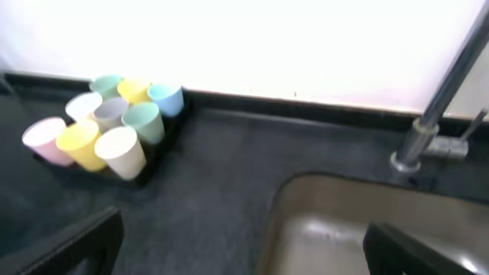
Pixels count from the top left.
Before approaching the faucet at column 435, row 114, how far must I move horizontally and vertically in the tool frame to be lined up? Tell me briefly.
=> Shift 28.5 cm to the right and 7.1 cm down.
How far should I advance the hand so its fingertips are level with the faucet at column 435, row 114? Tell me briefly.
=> It's 28.0 cm.
